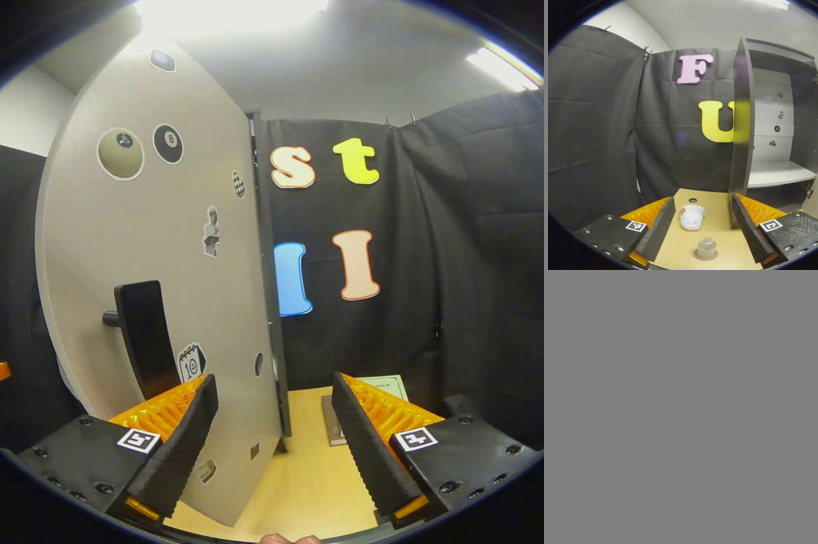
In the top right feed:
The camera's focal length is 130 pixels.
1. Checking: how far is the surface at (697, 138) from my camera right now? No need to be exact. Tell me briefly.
About 858 millimeters.
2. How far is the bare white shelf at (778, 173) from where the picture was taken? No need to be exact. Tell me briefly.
The bare white shelf at (778, 173) sits about 399 millimeters away.
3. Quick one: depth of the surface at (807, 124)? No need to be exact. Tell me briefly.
391 millimeters, roughly.
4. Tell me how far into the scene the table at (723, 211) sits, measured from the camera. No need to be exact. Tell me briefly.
It's 594 millimeters away.
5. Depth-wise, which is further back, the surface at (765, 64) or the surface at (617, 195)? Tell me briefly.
The surface at (617, 195), I'd say.
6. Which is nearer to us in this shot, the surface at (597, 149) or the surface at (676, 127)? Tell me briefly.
The surface at (597, 149), by the look of it.
